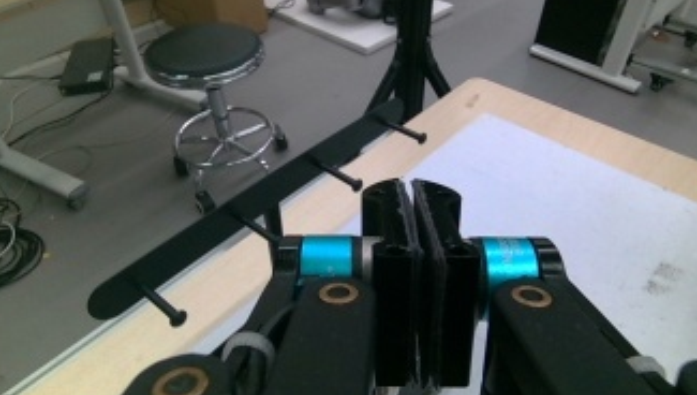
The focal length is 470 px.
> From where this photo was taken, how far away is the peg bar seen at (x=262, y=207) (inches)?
11 inches.
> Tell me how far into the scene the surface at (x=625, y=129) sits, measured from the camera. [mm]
1758 millimeters.
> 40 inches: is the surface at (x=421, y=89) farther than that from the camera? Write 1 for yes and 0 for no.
1
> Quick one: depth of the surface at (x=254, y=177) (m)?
1.57 meters.
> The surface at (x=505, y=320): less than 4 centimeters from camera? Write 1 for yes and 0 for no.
0
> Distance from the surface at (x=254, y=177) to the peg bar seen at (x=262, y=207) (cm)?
131 centimeters.
